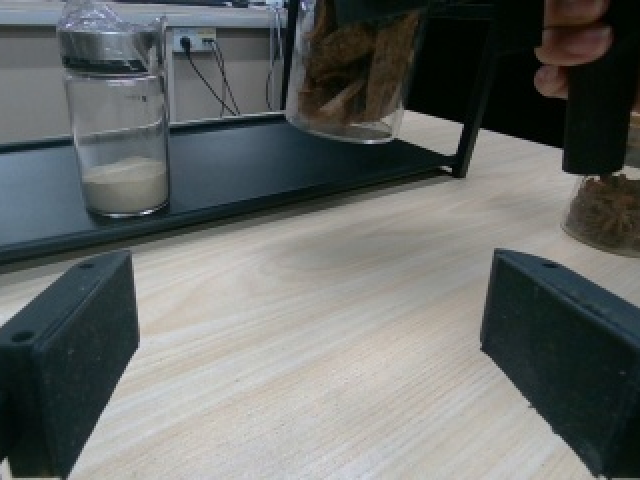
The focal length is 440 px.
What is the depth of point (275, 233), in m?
0.285
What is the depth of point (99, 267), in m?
0.089
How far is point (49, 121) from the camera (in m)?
1.488
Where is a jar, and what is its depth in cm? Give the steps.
Position in the image: (355, 57)
Endpoints: (293, 65), (408, 79)
Span in pixels = √((408 - 293)² + (79 - 65)²) = 116 px
Actual span ≈ 5.9 cm
Distance = focal length × actual span / span in pixels = 440 × 5.9 / 116 = 22.4 cm
